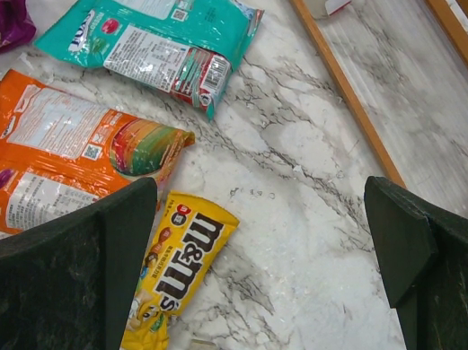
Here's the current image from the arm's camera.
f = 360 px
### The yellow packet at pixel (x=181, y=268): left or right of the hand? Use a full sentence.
Relative to my fingers, the yellow packet at pixel (x=181, y=268) is on my left.

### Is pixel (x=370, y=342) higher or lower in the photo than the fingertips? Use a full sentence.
Pixel (x=370, y=342) is lower in the photo.

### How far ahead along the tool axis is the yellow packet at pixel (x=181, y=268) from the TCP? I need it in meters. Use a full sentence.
The forward offset of the yellow packet at pixel (x=181, y=268) from the gripper's fingertips along the approach axis is 0.017 m.

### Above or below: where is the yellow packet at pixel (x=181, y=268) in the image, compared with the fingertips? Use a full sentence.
In the image, the yellow packet at pixel (x=181, y=268) is below the fingertips.

